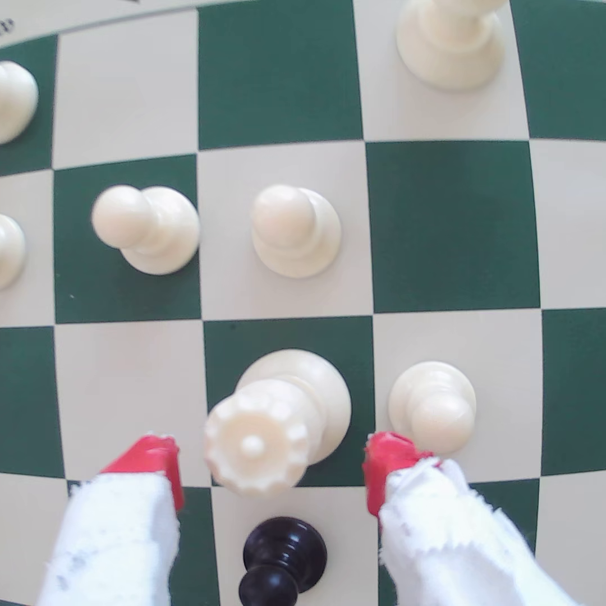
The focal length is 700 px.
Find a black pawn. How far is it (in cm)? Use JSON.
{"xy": [284, 554], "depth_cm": 13.9}
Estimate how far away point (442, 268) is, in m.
0.146
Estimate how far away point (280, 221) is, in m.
0.122
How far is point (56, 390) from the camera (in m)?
0.156
